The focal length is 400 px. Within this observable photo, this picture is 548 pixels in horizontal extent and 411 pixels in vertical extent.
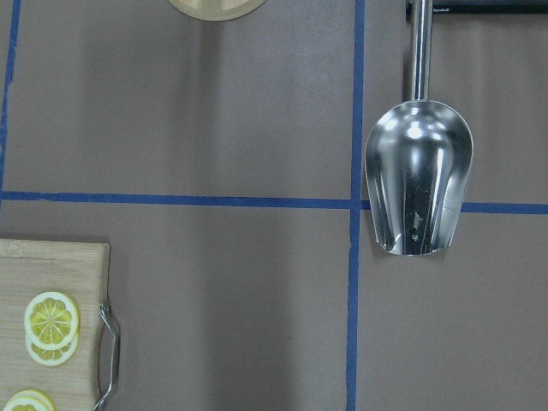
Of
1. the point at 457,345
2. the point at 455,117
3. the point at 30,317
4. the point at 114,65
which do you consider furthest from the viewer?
the point at 114,65

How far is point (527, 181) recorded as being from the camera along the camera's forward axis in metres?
0.391

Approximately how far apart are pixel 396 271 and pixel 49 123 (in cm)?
41.4

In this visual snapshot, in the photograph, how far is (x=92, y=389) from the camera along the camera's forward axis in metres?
0.404

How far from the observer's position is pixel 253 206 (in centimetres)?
41.7

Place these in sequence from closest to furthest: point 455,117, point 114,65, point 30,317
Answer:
point 455,117 < point 30,317 < point 114,65

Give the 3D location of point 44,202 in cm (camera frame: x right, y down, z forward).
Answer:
(-25.7, -0.2, 44.2)

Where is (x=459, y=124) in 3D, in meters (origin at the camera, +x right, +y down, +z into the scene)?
(0.164, -0.071, 0.353)

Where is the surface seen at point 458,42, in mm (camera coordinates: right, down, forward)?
(190, -167, 409)

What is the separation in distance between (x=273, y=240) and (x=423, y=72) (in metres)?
0.216

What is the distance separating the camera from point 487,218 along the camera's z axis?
0.393 meters

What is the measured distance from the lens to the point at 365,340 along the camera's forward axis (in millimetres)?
395

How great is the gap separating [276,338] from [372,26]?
1.119ft

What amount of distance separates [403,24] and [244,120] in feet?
0.642

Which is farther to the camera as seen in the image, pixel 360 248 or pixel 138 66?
pixel 138 66

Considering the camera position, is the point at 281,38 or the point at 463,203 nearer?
the point at 463,203

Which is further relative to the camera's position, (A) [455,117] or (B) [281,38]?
(B) [281,38]

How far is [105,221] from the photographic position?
1.419 feet

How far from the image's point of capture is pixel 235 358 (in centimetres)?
40.6

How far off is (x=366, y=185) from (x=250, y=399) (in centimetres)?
24.8

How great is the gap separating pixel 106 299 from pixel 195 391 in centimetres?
13.5

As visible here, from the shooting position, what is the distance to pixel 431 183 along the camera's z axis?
36.0 centimetres

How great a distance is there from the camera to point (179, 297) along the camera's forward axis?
0.418 m
